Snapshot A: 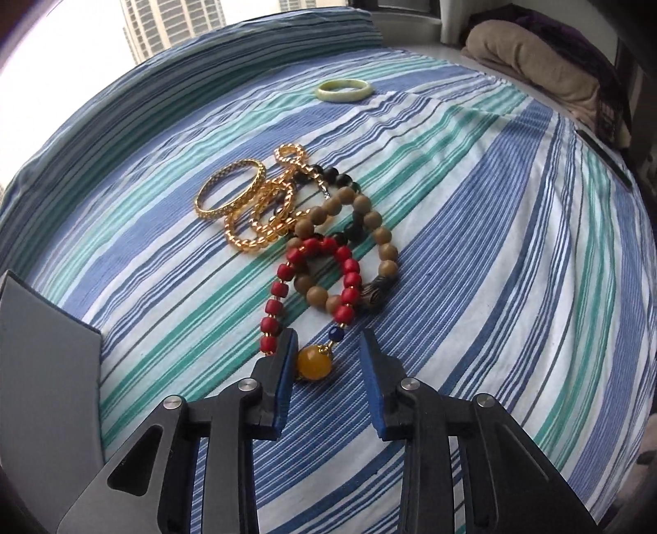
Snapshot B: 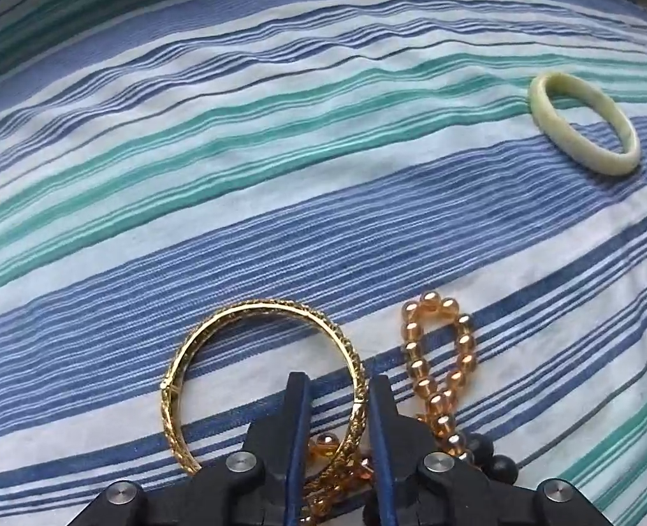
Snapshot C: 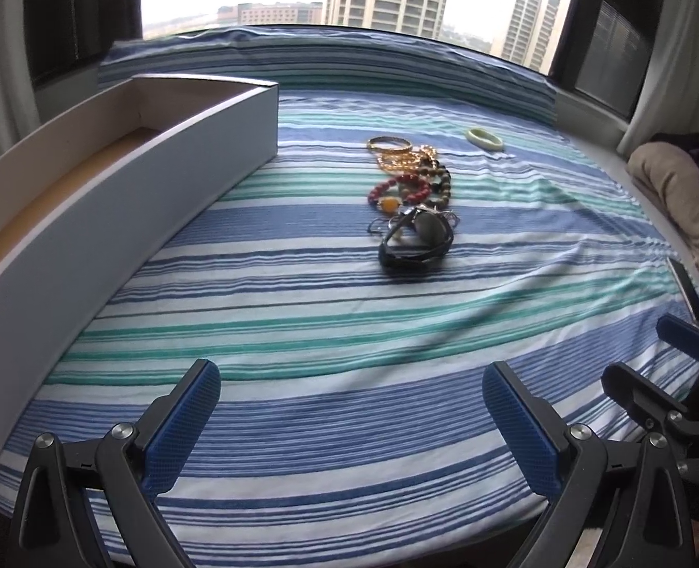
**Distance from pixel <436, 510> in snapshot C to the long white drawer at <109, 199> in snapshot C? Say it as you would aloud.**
Twelve inches.

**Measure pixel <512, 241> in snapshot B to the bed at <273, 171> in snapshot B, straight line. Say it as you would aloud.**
Four inches.

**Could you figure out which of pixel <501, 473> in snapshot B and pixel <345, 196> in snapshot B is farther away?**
Pixel <345, 196> in snapshot B.

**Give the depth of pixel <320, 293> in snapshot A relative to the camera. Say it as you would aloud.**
Five inches.

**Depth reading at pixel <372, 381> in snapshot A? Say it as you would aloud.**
Three inches.

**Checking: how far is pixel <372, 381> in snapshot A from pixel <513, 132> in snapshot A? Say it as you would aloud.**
Thirteen inches.

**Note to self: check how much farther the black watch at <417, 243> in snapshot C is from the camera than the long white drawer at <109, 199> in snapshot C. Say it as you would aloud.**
Five inches.

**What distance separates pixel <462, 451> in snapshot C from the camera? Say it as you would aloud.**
Seven inches.

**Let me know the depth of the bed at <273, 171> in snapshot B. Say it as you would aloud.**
Six inches.

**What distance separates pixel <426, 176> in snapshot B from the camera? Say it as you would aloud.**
Six inches.

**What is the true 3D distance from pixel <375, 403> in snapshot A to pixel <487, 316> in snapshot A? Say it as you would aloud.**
Four inches.

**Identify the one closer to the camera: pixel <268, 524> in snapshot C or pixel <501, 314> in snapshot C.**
Pixel <268, 524> in snapshot C.

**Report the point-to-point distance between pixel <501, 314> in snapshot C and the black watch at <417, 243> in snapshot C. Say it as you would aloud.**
Four inches.

